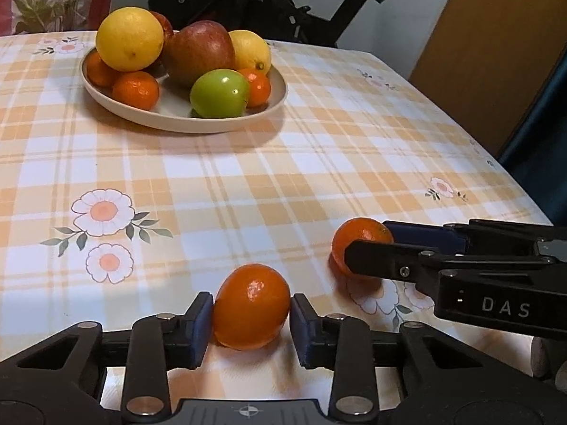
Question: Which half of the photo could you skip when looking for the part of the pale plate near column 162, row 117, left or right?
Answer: right

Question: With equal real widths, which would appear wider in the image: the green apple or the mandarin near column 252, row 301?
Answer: the mandarin

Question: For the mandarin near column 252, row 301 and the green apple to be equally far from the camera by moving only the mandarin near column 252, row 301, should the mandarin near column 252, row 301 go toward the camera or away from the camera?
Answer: away from the camera

